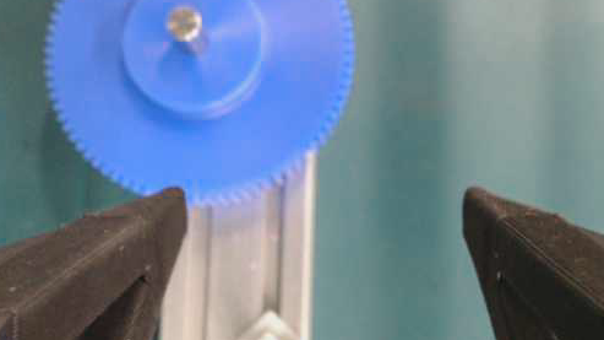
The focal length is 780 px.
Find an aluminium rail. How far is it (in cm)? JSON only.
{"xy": [256, 254], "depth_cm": 32.9}
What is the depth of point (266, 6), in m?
0.31
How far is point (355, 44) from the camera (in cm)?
37.6
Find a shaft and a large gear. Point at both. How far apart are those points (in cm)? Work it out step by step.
Shaft: at (185, 21), depth ≈ 28.1 cm
Large gear: at (200, 55), depth ≈ 29.6 cm
Difference across the image ≈ 1.0 cm
Depth difference = 29.6 − 28.1 = 1.5 cm
Distance = √(difference across the image² + depth difference²) = √(1.0² + 1.5²) = 1.8 cm
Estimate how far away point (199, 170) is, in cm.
30.3
